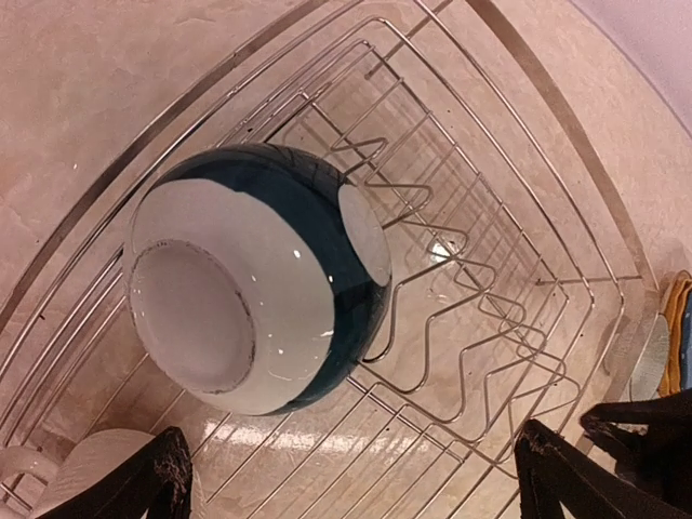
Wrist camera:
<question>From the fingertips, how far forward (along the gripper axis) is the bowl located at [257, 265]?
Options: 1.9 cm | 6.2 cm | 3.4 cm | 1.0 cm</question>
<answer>3.4 cm</answer>
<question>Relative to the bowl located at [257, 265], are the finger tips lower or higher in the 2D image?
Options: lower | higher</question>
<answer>lower</answer>
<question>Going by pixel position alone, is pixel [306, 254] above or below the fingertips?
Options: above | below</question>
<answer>above</answer>
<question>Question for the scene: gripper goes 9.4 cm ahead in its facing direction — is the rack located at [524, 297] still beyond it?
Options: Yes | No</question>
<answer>Yes</answer>
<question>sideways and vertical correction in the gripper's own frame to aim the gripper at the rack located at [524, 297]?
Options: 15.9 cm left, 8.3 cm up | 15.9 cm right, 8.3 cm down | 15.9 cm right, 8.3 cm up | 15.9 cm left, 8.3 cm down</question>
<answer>15.9 cm right, 8.3 cm down</answer>
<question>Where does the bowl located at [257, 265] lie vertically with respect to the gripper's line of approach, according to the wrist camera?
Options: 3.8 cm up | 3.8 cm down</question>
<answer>3.8 cm up</answer>
